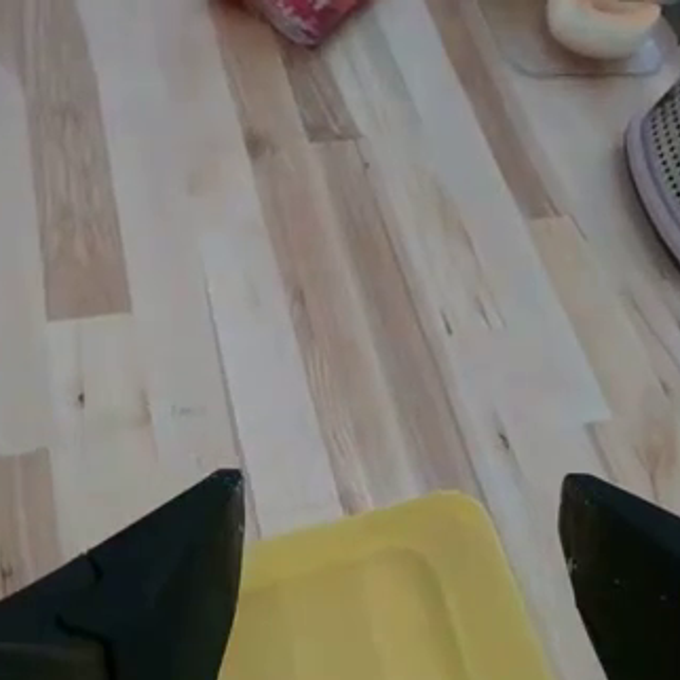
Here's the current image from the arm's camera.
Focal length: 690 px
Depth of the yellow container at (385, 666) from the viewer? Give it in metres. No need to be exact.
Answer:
The depth of the yellow container at (385, 666) is 0.33 metres.
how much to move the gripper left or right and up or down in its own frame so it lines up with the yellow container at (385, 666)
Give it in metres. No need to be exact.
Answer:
The sideways and vertical offset from the gripper's axis to the yellow container at (385, 666) is 0.01 metres to the right and 0.19 metres down.
